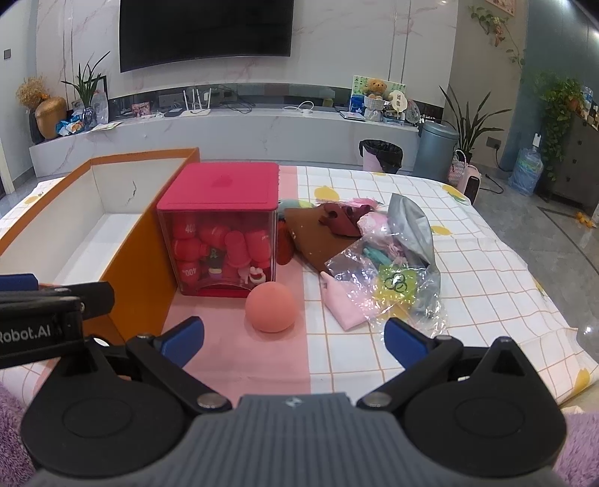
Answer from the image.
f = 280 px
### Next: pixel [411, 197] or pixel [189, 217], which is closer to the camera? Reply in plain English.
When pixel [411, 197] and pixel [189, 217] are compared by distance to the camera, the closer is pixel [189, 217].

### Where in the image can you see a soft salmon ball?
[271, 307]

